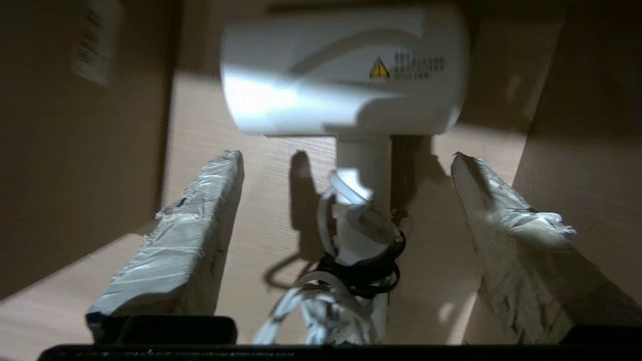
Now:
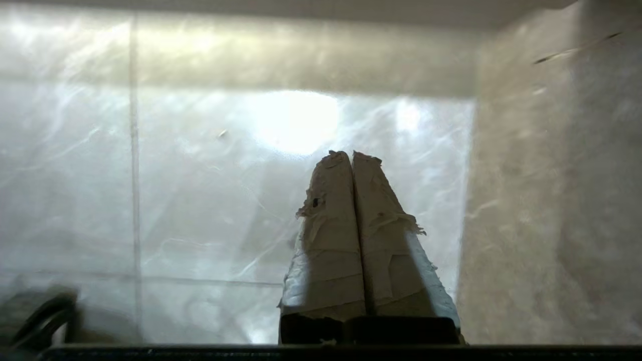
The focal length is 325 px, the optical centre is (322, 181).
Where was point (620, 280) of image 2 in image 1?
out of view
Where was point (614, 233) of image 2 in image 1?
out of view
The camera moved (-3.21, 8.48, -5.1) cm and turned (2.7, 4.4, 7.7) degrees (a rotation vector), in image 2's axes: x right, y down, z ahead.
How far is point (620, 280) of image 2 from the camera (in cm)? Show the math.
Same point in image 1: out of view, so can't triangulate
Depth by eye: about 25.6 cm
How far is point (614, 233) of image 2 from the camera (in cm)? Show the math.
Same point in image 1: out of view, so can't triangulate
Depth by eye: about 26.2 cm
